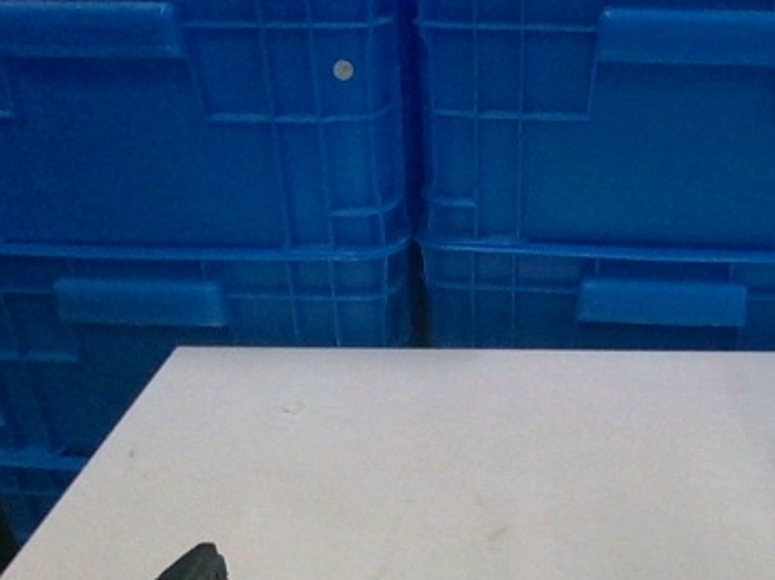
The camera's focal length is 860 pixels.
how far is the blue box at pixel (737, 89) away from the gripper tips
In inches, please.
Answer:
17.5 inches
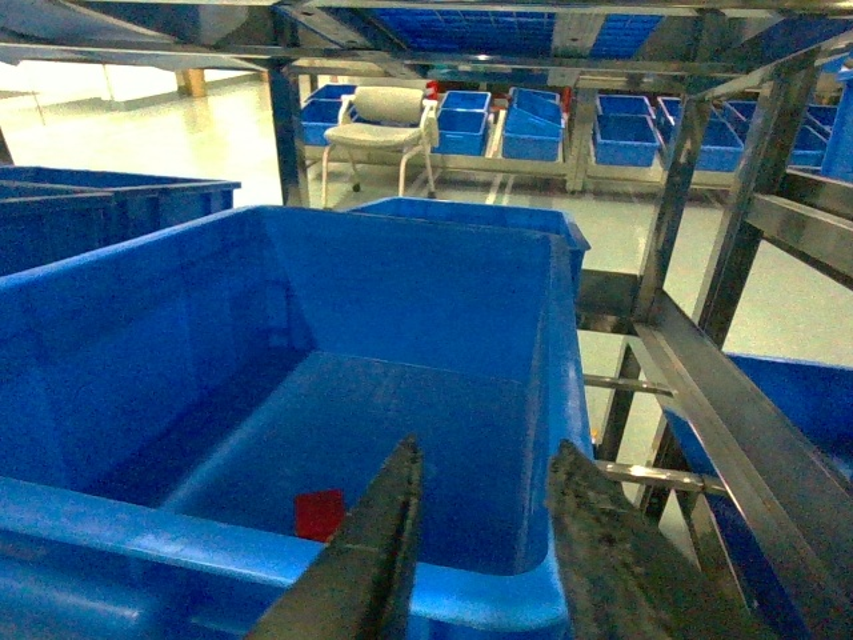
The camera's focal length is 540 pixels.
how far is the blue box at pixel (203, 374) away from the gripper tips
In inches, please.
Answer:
17.6 inches
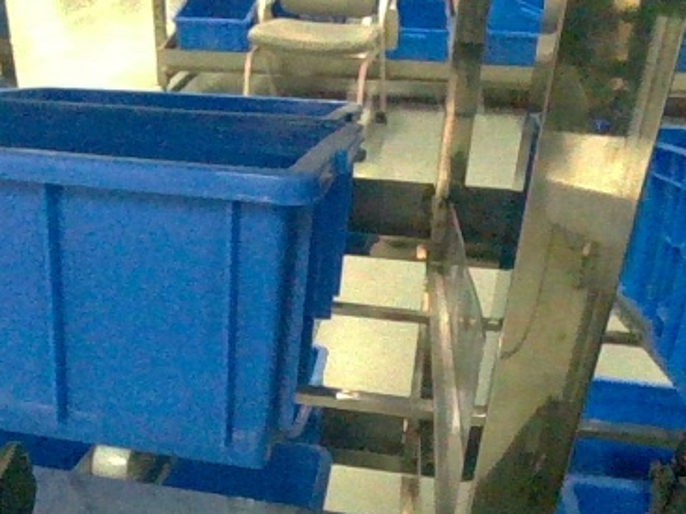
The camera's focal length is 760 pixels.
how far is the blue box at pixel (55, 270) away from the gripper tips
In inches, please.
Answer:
13.4 inches
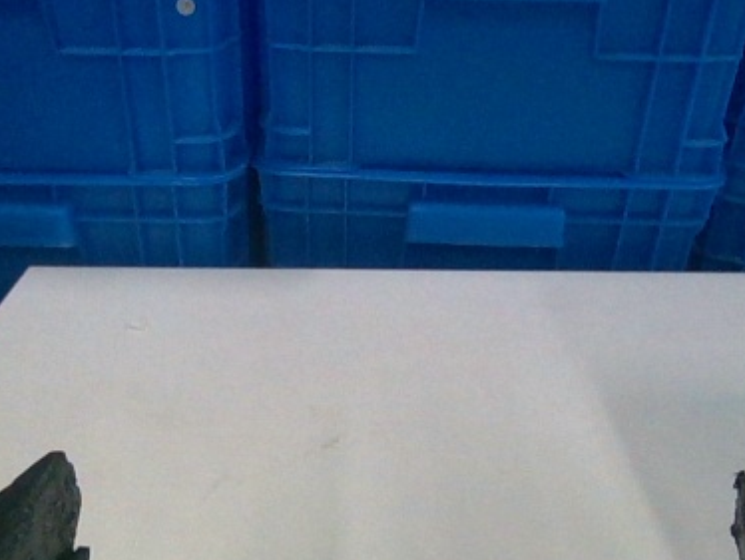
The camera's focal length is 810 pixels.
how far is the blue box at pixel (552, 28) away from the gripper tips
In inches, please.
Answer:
17.5 inches
